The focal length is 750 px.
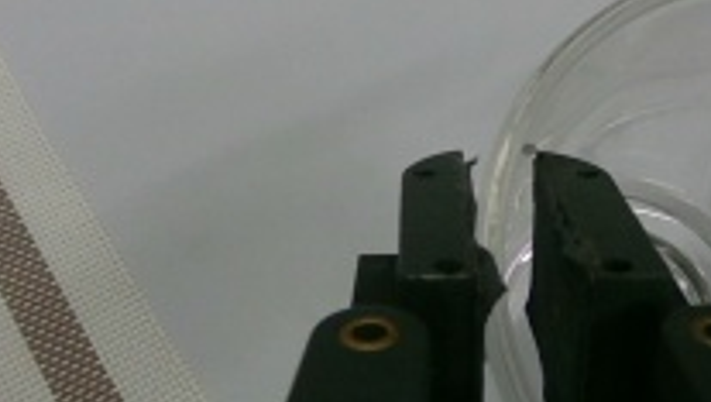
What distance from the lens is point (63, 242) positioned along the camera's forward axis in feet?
0.616

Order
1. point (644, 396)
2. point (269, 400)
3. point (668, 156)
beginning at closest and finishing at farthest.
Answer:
point (644, 396)
point (269, 400)
point (668, 156)

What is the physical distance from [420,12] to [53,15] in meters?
0.107

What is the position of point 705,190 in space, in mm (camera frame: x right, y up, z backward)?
(98, 3, -198)

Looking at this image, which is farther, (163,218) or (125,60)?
(125,60)

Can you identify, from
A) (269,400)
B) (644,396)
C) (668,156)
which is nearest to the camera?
(644,396)

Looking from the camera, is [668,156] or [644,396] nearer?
[644,396]

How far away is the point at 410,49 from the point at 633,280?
158 millimetres

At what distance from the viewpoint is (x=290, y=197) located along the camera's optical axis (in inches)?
7.76

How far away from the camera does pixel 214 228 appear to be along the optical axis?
0.192 meters

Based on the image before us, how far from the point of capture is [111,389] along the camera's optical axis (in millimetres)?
172

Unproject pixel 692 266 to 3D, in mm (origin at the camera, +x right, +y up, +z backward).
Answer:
(90, -18, -192)

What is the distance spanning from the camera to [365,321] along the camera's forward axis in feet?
0.247

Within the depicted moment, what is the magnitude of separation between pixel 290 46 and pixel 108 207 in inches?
2.71

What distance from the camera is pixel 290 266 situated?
18.8 centimetres

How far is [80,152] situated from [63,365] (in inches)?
2.18

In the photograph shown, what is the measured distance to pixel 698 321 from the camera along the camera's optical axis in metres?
0.071

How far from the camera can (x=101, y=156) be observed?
0.199 m

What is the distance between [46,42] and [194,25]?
4.0 cm

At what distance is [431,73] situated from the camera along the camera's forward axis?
0.219 metres

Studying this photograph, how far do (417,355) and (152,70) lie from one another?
0.539 feet

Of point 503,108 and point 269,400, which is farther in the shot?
point 503,108

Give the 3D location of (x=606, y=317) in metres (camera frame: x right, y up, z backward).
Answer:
(0.026, -0.012, -0.077)
